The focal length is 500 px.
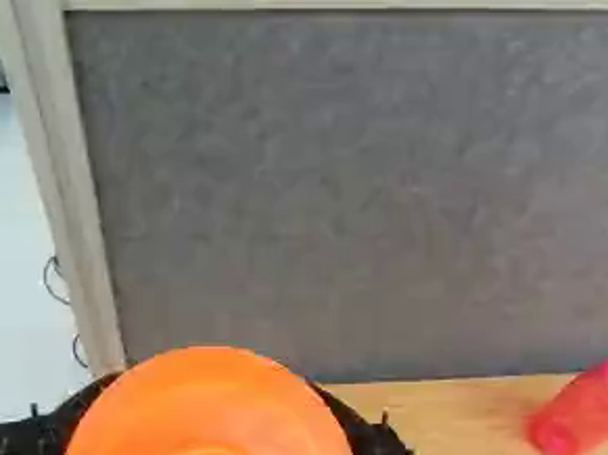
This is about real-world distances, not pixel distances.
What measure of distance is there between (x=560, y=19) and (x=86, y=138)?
0.355m

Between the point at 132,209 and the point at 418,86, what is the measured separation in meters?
0.252

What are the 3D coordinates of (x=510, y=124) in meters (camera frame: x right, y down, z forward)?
(0.165, -0.081, 0.473)

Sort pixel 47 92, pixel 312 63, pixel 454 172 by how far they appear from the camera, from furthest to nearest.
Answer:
pixel 454 172 > pixel 312 63 > pixel 47 92

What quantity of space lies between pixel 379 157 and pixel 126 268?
256 millimetres

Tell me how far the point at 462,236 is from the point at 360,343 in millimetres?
183

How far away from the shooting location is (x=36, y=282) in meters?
1.513

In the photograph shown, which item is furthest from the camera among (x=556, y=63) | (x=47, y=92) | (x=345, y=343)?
(x=345, y=343)

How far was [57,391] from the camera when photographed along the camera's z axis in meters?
1.243

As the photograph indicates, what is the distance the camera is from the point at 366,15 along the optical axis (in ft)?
1.257

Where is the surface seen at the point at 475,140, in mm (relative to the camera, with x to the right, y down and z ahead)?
(139, -69, 476)

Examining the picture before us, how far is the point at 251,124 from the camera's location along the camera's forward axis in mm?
413

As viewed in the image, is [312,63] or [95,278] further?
[95,278]

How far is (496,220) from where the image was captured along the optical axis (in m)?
0.545

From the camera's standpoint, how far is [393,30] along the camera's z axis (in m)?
0.395

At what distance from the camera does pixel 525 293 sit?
25.17 inches

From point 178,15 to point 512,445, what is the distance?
2.003 ft

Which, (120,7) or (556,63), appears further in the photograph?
(556,63)

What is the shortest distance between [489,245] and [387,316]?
0.435 ft

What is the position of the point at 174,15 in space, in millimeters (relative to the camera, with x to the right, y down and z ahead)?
(-88, -140, 349)

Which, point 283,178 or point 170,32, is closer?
point 170,32

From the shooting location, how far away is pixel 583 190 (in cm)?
54.3

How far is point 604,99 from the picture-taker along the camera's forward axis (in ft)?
1.564
